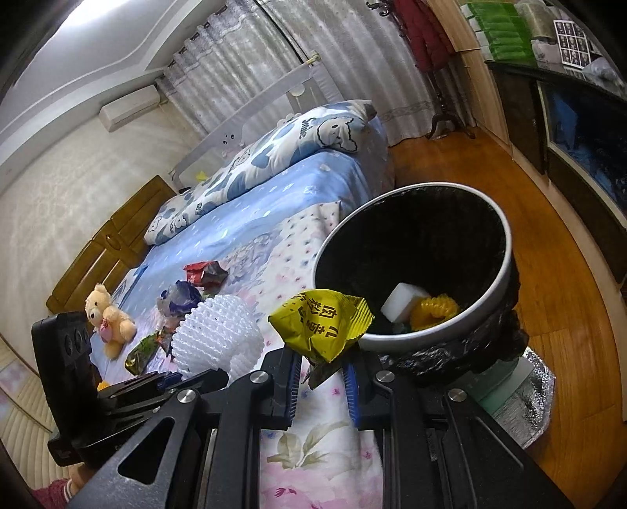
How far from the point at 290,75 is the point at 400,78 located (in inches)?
40.34

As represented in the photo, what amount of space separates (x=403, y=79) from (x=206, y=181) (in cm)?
192.9

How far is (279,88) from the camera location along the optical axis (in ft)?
4.20

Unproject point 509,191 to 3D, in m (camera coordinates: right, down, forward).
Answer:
(0.989, -0.403, 0.913)

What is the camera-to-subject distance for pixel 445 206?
0.821 ft

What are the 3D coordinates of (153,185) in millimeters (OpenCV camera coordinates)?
(-1758, -892, 2013)

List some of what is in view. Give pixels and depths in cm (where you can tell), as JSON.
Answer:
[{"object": "teddy bear", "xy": [108, 313]}, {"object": "crumpled yellow snack wrapper", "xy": [321, 325], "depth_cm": 10.4}, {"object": "red wrapper", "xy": [206, 272], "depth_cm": 40.5}, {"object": "yellow foam net", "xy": [435, 309]}, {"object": "silver bag", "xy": [537, 396]}, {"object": "white block", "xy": [404, 300], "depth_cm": 29.8}]

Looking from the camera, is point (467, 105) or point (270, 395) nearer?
point (270, 395)

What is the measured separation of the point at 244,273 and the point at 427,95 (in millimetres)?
2193

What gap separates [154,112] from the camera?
2.00m

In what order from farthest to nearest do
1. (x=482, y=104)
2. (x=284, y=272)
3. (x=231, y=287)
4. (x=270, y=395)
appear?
(x=482, y=104), (x=231, y=287), (x=284, y=272), (x=270, y=395)

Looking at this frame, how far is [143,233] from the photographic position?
1.86 metres

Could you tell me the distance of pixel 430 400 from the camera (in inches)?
2.52

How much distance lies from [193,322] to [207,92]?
9.578 ft

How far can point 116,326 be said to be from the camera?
0.55 meters

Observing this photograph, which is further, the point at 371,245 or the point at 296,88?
the point at 296,88

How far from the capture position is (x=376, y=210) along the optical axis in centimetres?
29.3

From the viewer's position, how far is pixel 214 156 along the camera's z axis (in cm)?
182.3
